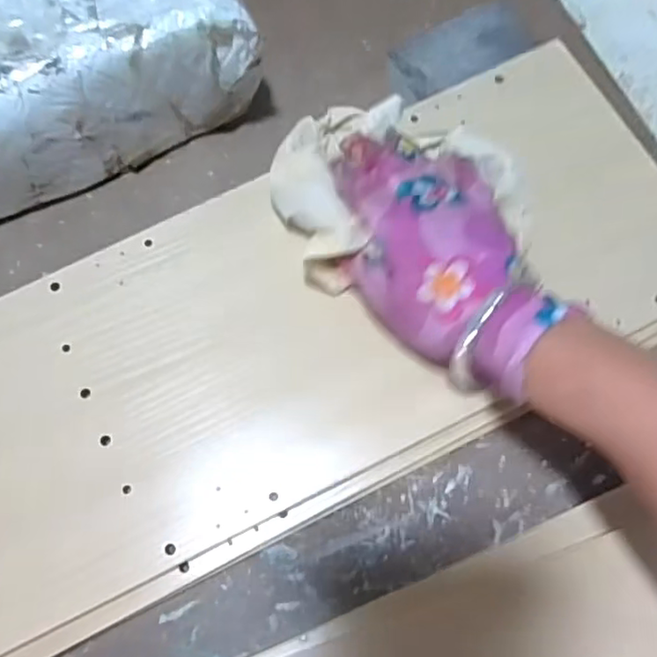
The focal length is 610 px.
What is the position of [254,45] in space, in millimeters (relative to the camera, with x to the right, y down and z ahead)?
(-49, -177, 409)

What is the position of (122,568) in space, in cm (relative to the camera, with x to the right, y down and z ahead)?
(-11.4, 13.3, 31.8)

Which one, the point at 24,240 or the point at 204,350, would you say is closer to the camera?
the point at 204,350

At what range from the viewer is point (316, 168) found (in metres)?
0.369

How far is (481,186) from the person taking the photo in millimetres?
380

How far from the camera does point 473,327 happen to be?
12.67 inches

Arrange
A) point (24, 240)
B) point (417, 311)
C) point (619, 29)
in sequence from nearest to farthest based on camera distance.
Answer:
1. point (417, 311)
2. point (24, 240)
3. point (619, 29)

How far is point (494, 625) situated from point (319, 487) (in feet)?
0.393

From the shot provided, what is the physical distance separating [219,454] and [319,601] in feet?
0.362

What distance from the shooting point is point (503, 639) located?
0.320 metres

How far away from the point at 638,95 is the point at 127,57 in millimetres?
387

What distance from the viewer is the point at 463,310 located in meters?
0.323

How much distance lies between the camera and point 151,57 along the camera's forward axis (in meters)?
0.385

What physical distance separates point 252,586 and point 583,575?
190mm

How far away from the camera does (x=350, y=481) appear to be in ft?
1.166

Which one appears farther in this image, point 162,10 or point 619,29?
point 619,29

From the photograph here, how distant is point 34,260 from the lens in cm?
43.5

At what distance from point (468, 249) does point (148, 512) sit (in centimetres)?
22.7

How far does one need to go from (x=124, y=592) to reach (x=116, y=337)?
15.0cm

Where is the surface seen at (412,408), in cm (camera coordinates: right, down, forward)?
(4.9, 4.9, 36.7)

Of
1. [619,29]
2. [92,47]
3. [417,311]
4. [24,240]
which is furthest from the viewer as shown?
[619,29]

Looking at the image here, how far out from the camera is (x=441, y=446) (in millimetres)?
368
